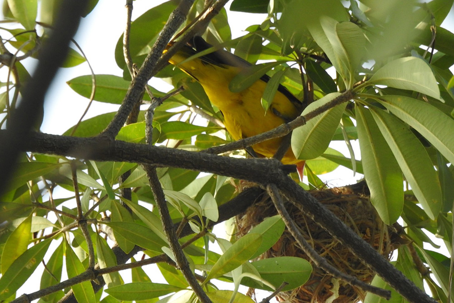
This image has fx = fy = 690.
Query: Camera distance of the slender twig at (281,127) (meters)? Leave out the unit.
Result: 0.709
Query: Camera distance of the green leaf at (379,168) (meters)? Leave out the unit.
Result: 0.788
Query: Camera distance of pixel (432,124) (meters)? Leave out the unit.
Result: 0.685
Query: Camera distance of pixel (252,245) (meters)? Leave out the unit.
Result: 0.673
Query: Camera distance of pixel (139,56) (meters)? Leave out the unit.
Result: 0.919
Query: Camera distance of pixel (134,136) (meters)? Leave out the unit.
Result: 0.792
